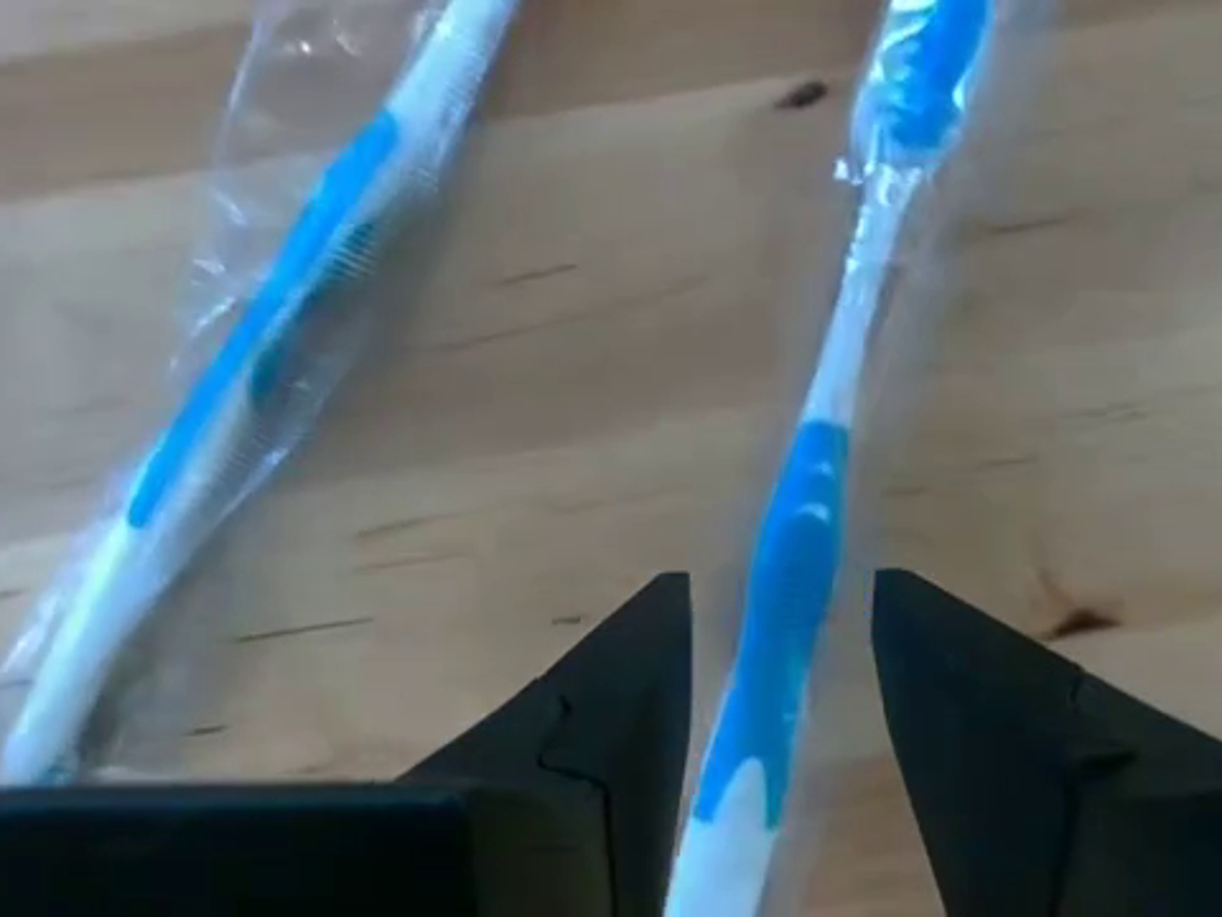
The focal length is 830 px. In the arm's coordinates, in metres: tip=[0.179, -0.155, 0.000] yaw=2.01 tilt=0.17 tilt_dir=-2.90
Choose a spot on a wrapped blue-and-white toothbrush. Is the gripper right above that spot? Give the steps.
Wrapped blue-and-white toothbrush: at (828, 436)
Where the gripper would land: (779, 553)
Offset right in the image ≈ 0.007 m
Offset up in the image ≈ 0.018 m
Image right, in the arm's axes = (cos(yaw), sin(yaw)) = (cos(2.01), sin(2.01)) = (-0.425, 0.905)
Image up, in the arm's axes = (-sin(yaw), cos(yaw)) = (-0.905, -0.425)
Move = offset right × image right + offset up × image up = 0.007 × (-0.425, 0.905) + 0.018 × (-0.905, -0.425) = (-0.019, -0.001) m
Target = tip + move = (0.179, -0.155) + (-0.019, -0.001) = (0.160, -0.156) m
Distance to move = √((-0.019)² + (-0.001)²) = 0.019 m
Lined up (within 0.02 m)? 0.019 < 0.02, so yes
